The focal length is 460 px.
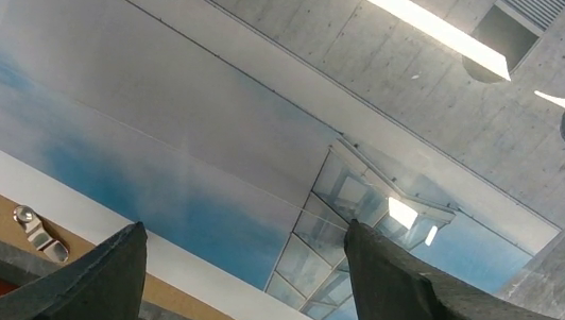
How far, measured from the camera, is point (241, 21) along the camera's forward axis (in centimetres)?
13.0

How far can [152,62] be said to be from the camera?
0.133 m

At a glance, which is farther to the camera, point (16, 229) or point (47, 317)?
point (16, 229)

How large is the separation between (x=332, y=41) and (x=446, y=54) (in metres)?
0.032

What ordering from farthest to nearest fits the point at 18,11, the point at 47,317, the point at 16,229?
the point at 16,229 > the point at 18,11 > the point at 47,317

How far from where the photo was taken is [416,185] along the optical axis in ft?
0.482

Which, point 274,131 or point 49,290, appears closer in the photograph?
point 49,290

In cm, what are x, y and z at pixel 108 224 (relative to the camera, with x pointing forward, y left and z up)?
(14.9, 5.8, -2.2)

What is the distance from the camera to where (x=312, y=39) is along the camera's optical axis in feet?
0.433

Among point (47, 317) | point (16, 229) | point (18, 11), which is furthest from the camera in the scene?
point (16, 229)

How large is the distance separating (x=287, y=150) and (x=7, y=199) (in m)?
0.093

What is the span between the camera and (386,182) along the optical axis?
0.146 meters

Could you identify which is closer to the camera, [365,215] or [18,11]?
[18,11]

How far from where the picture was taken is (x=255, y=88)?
13.6 cm

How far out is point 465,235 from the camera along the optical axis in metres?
0.153

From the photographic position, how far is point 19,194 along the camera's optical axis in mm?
145

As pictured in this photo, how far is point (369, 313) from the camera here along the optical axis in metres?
0.127

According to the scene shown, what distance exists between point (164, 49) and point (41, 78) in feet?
0.125

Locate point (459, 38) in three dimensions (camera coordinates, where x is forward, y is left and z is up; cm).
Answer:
(13.3, -4.9, 3.4)

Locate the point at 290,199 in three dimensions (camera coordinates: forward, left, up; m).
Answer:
(0.147, -0.002, -0.013)

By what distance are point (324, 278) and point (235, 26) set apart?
87 mm

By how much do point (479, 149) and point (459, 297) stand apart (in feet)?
0.218

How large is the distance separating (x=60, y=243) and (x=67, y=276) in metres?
0.063
